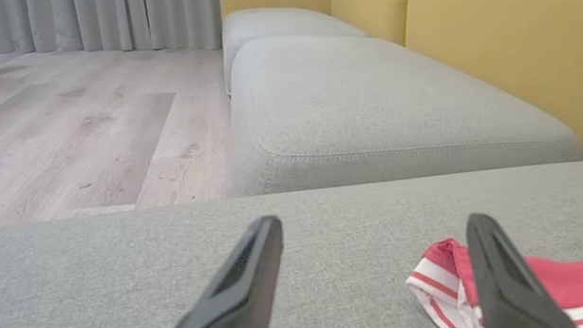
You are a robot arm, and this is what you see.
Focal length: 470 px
closest to cam between the spot at pixel (1,106) and the spot at pixel (498,147)?

the spot at pixel (498,147)

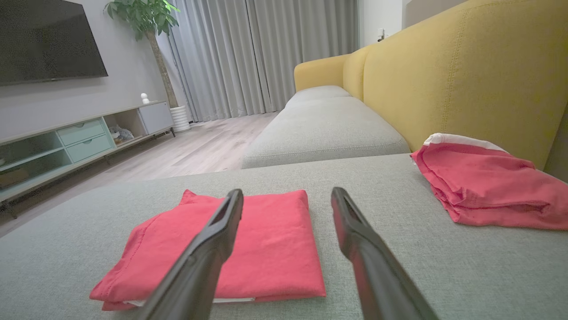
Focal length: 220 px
closest to cam between the spot at pixel (152,212) and the spot at pixel (313,87)?

the spot at pixel (152,212)

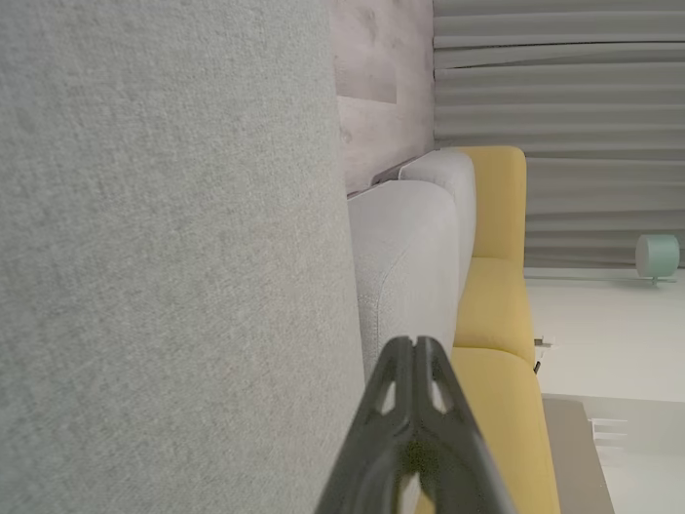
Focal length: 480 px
closest to cam between the spot at pixel (178,463) and the spot at pixel (56,388)?

the spot at pixel (56,388)

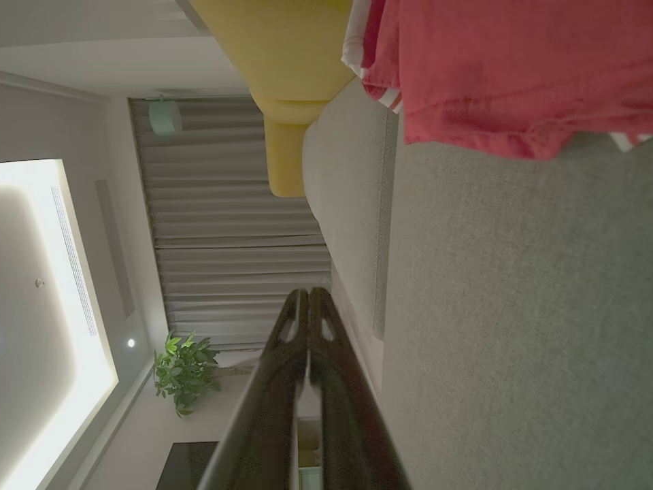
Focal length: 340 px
closest to cam between the spot at pixel (528,24) and the spot at pixel (479,434)?

the spot at pixel (528,24)

